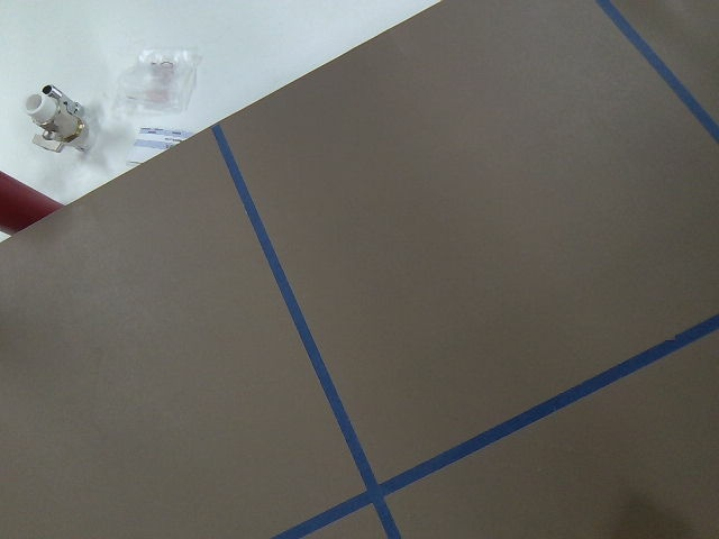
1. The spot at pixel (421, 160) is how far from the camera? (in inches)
Approximately 19.8 in
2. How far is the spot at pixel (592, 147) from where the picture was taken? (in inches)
Approximately 18.6 in
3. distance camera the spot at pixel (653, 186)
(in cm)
Approximately 45.2 cm
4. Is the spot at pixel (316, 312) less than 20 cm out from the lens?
No
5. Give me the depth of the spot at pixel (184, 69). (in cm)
Approximately 70.6 cm
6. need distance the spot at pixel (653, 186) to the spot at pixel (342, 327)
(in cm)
Approximately 29.9 cm
